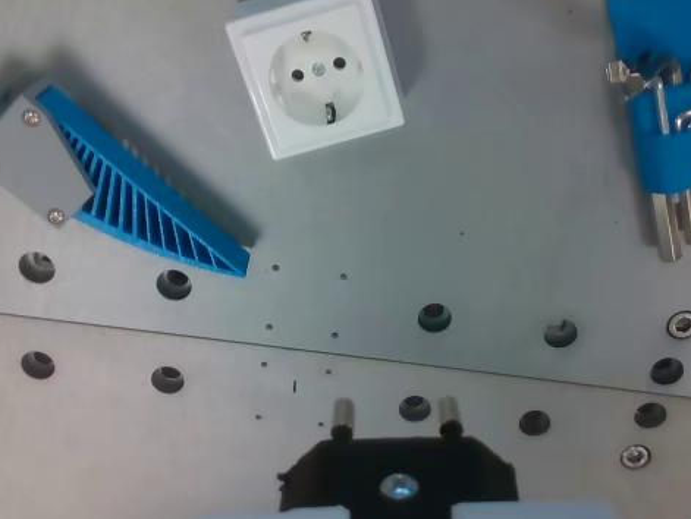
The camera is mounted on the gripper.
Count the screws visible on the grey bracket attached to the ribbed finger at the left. Two screws
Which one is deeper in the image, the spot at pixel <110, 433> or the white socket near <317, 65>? My answer is the spot at pixel <110, 433>.
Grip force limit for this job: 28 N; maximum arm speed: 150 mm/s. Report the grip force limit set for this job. 28 N
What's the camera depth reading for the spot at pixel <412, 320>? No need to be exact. 48 centimeters from the camera.
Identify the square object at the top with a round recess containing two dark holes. It is an electrical power socket.
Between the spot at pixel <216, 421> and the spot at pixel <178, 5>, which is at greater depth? The spot at pixel <216, 421>.
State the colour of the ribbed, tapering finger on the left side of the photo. The ribbed, tapering finger is blue.
